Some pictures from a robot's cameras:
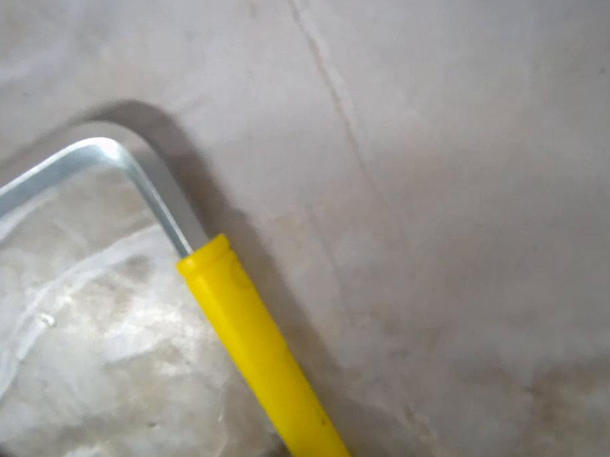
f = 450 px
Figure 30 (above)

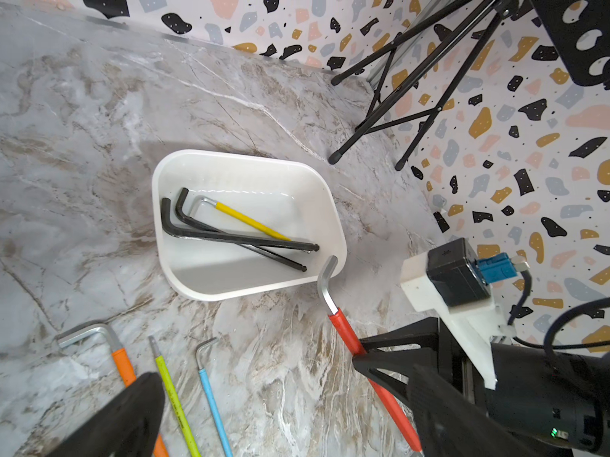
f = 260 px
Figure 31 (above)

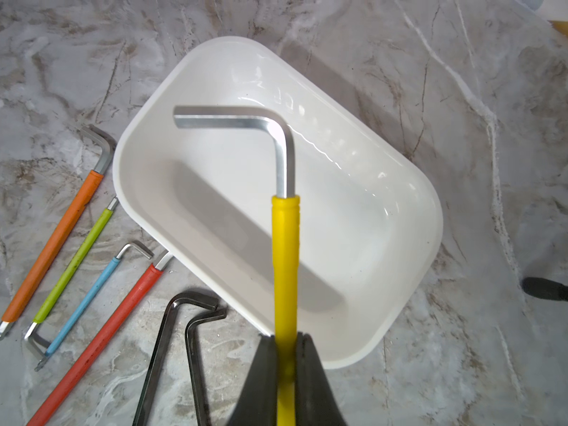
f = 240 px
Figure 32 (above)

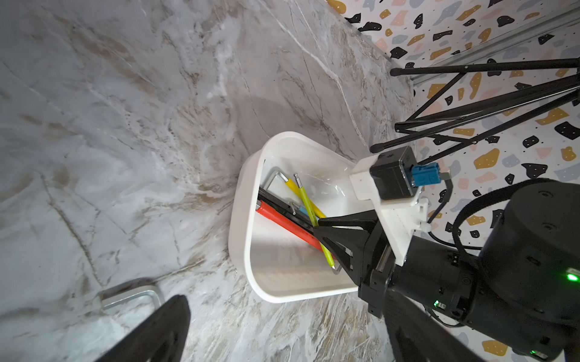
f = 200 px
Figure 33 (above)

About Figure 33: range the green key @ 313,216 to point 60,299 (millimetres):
249
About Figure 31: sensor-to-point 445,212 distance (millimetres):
740
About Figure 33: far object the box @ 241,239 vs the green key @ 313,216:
green key
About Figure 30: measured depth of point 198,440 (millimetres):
93
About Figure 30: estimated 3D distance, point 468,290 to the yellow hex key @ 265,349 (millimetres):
39
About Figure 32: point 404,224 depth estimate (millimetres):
217
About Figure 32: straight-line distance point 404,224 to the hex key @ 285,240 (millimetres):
179
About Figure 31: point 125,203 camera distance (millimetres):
283
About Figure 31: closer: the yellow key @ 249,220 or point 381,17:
yellow key @ 249,220
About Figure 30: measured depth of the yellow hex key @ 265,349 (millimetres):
79
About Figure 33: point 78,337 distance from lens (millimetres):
152
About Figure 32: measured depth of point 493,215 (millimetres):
243
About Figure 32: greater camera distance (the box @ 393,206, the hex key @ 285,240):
box
